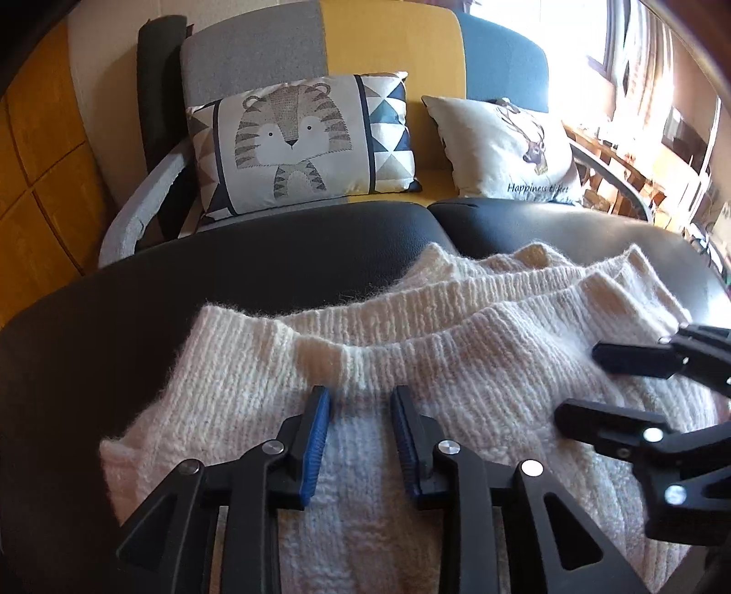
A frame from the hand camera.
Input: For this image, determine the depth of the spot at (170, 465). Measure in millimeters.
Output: 89 mm or so.
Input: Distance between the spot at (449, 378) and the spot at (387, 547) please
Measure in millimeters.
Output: It's about 74 mm.
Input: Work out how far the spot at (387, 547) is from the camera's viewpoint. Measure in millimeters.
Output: Around 73 mm.
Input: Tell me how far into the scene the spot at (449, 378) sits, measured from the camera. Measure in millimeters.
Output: 115 mm from the camera.
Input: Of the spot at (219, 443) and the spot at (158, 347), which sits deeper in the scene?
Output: The spot at (158, 347) lies farther out.
